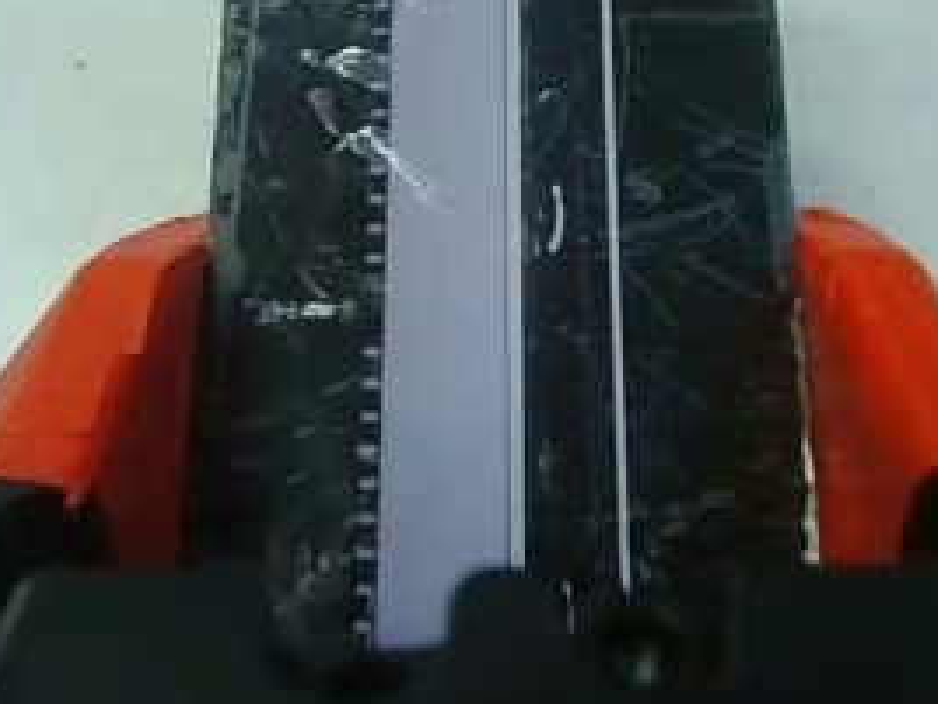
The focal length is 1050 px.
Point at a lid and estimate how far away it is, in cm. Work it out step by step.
Position in the image: (502, 211)
Edge pixels: (214, 184), (787, 173)
Span in the image = √((787 - 214)² + (184 - 173)²) = 573 px
True span ≈ 6.4 cm
Distance from the camera = focal length · true span / span in the image = 1050 · 6.4 / 573 = 11.7 cm
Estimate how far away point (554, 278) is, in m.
0.112
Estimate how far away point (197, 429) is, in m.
0.110
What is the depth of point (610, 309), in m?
0.111
